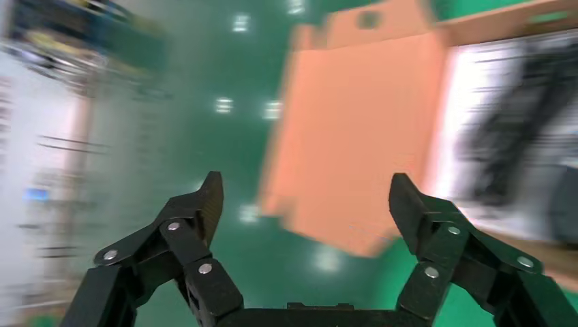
For this image, determine the depth of the surface at (531, 239). Answer in metres. Tell me briefly.

Looking through the camera, the surface at (531, 239) is about 0.263m away.

For this image, determine the depth of the surface at (459, 234). Answer in metres. Tell me briefly.

Looking through the camera, the surface at (459, 234) is about 0.106m away.

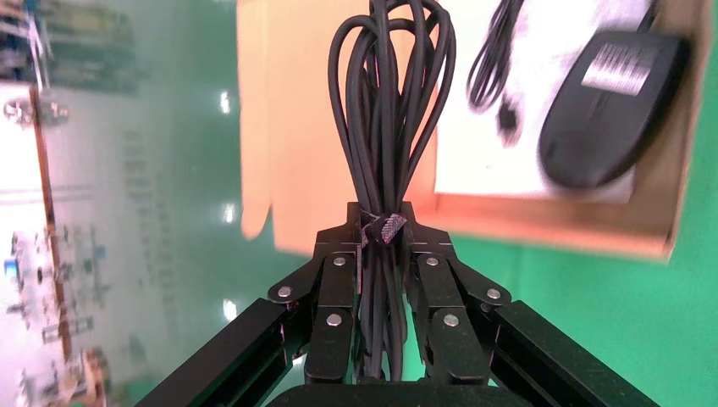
For this image, determine the depth of the surface at (513, 315). Answer in metres. Tell me briefly.

Looking through the camera, the surface at (513, 315) is about 0.100m away.

For this image, determine the depth of the surface at (466, 356). Answer in metres. Tell me briefly.

Looking through the camera, the surface at (466, 356) is about 0.083m away.

